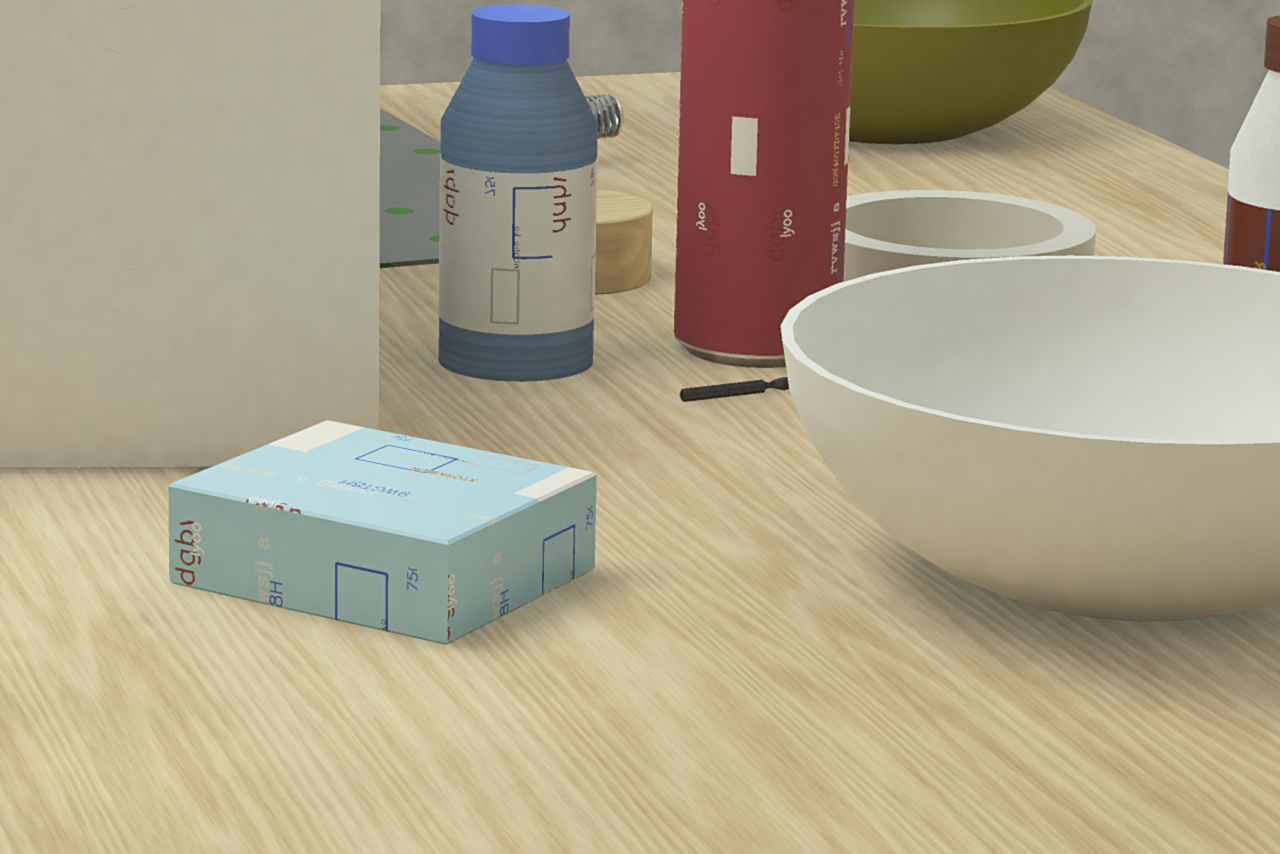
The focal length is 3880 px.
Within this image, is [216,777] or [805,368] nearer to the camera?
[216,777]

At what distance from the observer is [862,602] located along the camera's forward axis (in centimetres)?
99.4

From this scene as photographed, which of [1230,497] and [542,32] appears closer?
[1230,497]

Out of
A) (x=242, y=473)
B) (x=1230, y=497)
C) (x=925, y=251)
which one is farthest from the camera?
(x=925, y=251)

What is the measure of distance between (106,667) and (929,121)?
643mm

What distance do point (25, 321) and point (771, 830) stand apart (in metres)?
0.32

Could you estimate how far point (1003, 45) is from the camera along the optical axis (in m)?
1.49

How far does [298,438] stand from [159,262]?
77 millimetres

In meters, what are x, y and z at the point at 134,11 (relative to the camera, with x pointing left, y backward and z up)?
(0.137, -1.051, 0.113)

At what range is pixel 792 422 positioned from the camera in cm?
115.1

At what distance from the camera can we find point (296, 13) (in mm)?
1055

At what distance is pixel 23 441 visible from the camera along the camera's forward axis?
1082 millimetres

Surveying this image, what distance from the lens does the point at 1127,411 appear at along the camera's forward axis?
1086mm

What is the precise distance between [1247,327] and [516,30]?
0.24m

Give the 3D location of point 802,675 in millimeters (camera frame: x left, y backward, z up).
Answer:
(-39, -941, -60)

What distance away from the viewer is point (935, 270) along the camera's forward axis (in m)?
1.08

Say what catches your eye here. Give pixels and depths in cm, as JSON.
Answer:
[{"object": "box", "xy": [383, 530], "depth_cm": 95.7}]

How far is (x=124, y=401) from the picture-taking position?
3.548 ft
